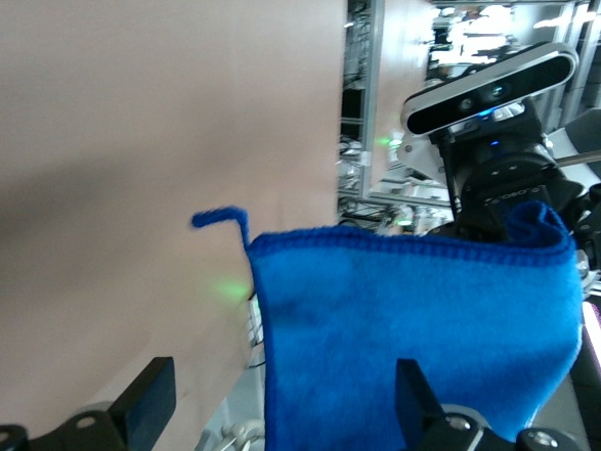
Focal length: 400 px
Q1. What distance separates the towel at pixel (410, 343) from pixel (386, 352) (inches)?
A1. 0.5in.

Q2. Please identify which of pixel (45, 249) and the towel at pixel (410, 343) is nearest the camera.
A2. The towel at pixel (410, 343).

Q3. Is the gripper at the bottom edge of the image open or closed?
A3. The gripper is open.

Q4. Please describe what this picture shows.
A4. The picture shows a blue cloth in front of robotic equipment and a pale, smooth surface, with dark gripper fingers visible along the bottom edge.

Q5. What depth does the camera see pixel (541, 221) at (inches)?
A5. 7.8in.

